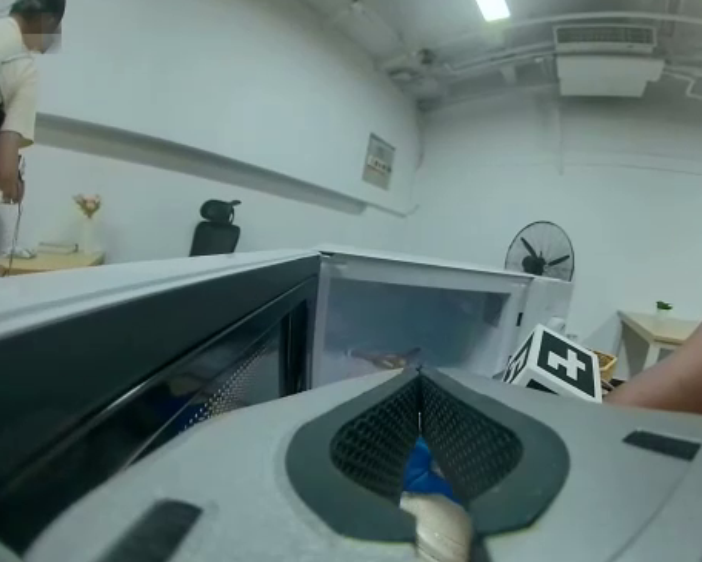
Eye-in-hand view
the depth at the spot at <379, 68>? Answer in a sentence. The spot at <379, 68> sits about 2.00 m away.
What's the distance from my viewpoint to the spot at <461, 60>? Tell me briefly. About 1.62 m.
what depth is the spot at <564, 153> at
Tell me briefly. Roughly 1.46 m from the viewpoint.
Could you estimate how far the spot at <387, 40> is from the camera? Answer in a sentence. The depth is 1.63 m.
What's the distance from my viewpoint to the spot at <479, 248>? Tell me briefly. Roughly 2.22 m from the viewpoint.
What's the spatial distance between the spot at <387, 40> and the spot at <564, 153>? Tell me briefly. Close to 2.17 m.
